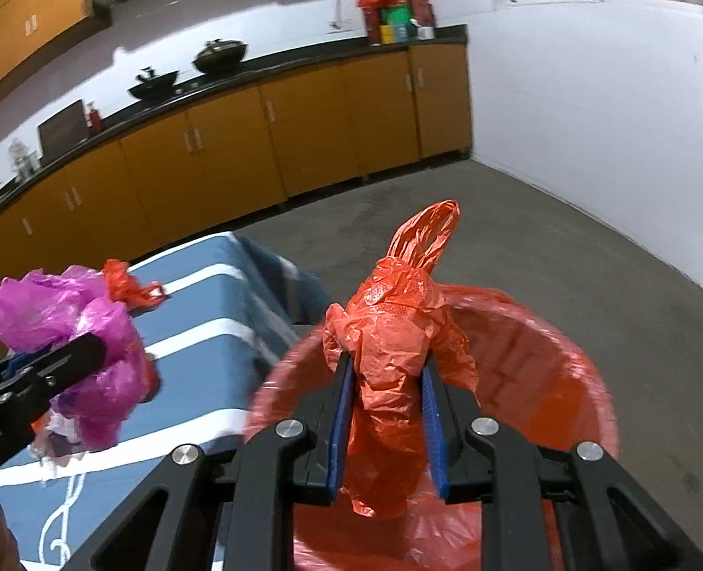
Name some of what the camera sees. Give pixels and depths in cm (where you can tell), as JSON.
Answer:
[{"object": "orange plastic bag", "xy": [394, 354], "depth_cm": 9.7}, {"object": "concrete floor", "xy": [641, 259], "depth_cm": 93.9}, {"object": "magenta bag", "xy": [68, 337]}, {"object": "single orange bag", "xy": [127, 284], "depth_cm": 40.2}, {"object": "striped bench", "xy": [203, 315], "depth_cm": 37.3}, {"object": "orange-lined bin", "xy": [568, 394], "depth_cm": 22.2}]

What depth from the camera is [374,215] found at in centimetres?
155.0

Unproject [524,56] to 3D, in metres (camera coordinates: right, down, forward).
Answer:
(0.754, -1.041, 1.169)

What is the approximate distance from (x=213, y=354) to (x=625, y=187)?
1401 millimetres

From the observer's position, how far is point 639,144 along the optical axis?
0.830 m

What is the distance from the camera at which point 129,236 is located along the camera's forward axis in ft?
5.043

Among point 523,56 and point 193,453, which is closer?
point 193,453

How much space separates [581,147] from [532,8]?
67.2 cm

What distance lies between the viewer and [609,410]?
0.184 metres

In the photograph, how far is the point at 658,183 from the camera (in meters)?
0.811

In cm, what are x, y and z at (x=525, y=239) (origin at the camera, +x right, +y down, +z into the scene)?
(64.9, -17.1, 118.0)

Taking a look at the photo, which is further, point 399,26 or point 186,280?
point 399,26

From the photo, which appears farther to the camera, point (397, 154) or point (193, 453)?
point (397, 154)

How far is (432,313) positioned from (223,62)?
185.7 cm

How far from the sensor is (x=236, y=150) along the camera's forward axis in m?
1.513

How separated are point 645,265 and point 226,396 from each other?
4.360 ft

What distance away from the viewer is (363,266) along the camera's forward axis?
1.249 metres

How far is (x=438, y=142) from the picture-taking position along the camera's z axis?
1.784 metres
